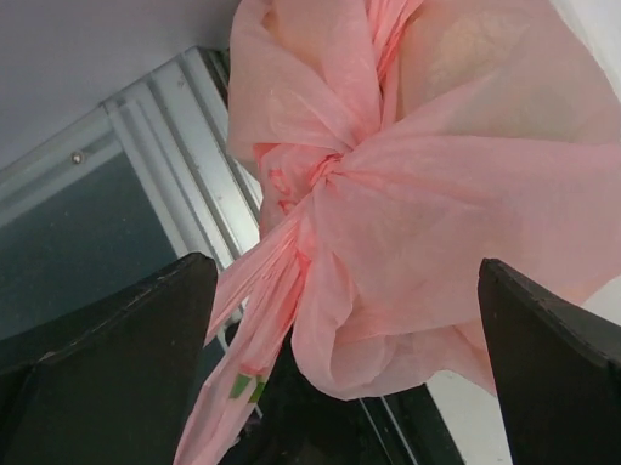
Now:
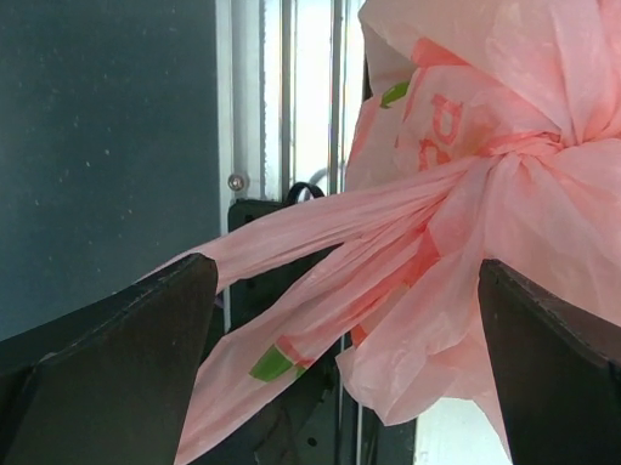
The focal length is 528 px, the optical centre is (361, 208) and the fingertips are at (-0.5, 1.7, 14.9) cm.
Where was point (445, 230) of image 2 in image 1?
[306, 244]
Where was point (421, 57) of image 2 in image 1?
[257, 156]
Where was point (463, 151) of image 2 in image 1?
[301, 194]
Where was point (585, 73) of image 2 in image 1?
[332, 113]
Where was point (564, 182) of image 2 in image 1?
[351, 176]
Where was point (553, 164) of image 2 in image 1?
[341, 170]
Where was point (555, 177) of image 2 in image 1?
[346, 176]
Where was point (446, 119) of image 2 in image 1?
[278, 181]
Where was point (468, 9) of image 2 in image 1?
[258, 114]
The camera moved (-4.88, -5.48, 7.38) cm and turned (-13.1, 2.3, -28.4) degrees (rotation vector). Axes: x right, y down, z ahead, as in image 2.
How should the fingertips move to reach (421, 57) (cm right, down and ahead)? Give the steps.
Same point in image 1: (257, 156)
Lens distortion: small
Without the rotation = (257, 156) rotated by (13.1, -2.3, 28.4) degrees = (299, -20)
Disparity in x = 299 − 421 = -122 px
Pixels from centre = 299 − 361 = -62 px
Depth = (focal length × move right − pixels from centre × move ahead) ÷ disparity = (528 × (-4.88) − (-62) × 7.38) ÷ (-122) = (-2576.64 − (-457.56)) ÷ (-122) = -2119.08 ÷ (-122) = 17.4 cm
Right of the camera = (x − centre x) × depth ÷ focal length = (421 − 361) × 17.4 ÷ 528 = 2.0 cm
Down from the camera = (y − centre y) × depth ÷ focal length = (57 − 208) × 17.4 ÷ 528 = -5.0 cm
Offset = (right, down, depth) − fingertips = (2.0, -5.0, 17.4) − (-0.5, 1.7, 14.9) = (2.5, -6.7, 2.5) cm
Between the fingers? no
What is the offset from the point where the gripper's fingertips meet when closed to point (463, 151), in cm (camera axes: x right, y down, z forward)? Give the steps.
Same point in image 1: (301, 194)
Lens distortion: small
Without the rotation = (301, 194) rotated by (13.1, -2.3, 28.4) degrees = (322, 41)
Disparity in x = 322 − 463 = -141 px
Pixels from centre = 322 − 361 = -39 px
Depth = (focal length × move right − pixels from centre × move ahead) ÷ disparity = (528 × (-4.88) − (-39) × 7.38) ÷ (-141) = (-2576.64 − (-287.82)) ÷ (-141) = -2288.82 ÷ (-141) = 16.2 cm
Right of the camera = (x − centre x) × depth ÷ focal length = (463 − 361) × 16.2 ÷ 528 = 3.1 cm
Down from the camera = (y − centre y) × depth ÷ focal length = (151 − 208) × 16.2 ÷ 528 = -1.7 cm
Offset = (right, down, depth) − fingertips = (3.1, -1.7, 16.2) − (-0.5, 1.7, 14.9) = (3.6, -3.4, 1.3) cm
Between the fingers? no
